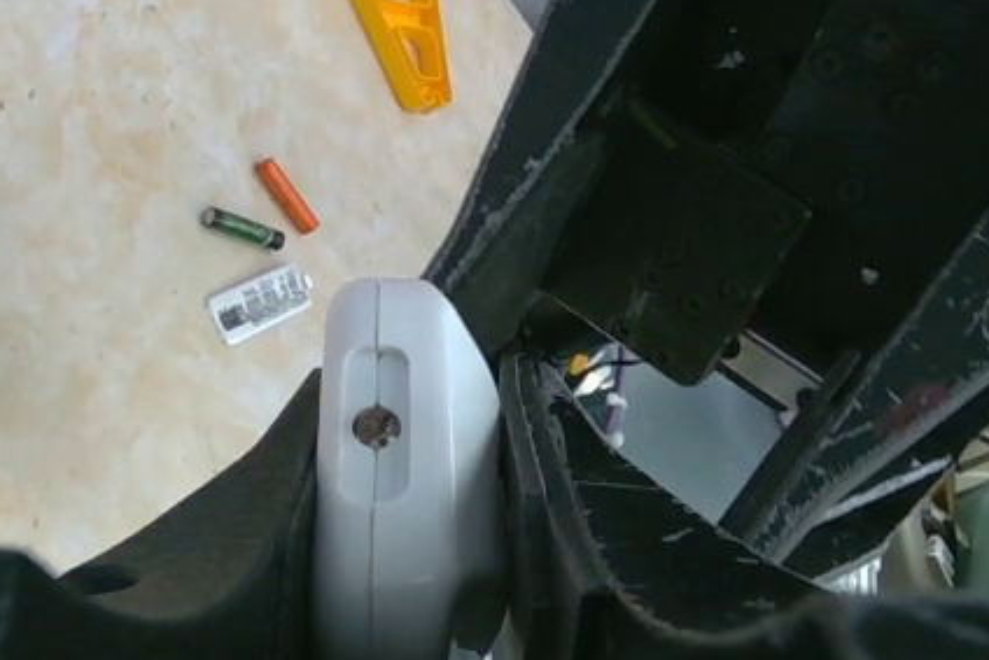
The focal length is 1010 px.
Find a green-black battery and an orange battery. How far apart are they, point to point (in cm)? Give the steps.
Green-black battery: at (218, 220), depth: about 47.1 cm
Orange battery: at (271, 176), depth: about 50.7 cm
Gap in the image plane: about 3.0 cm
Depth gap = 50.7 - 47.1 = 3.6 cm
Total distance = sqrt(gap in the image plane^2 + depth gap^2) = sqrt(3.0^2 + 3.6^2) = 4.7 cm
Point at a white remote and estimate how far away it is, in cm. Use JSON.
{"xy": [257, 304], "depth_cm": 48.0}
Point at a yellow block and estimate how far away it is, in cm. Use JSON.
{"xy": [402, 17], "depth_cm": 64.2}
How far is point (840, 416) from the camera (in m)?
0.151
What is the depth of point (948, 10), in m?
0.163
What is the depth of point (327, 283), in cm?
52.4
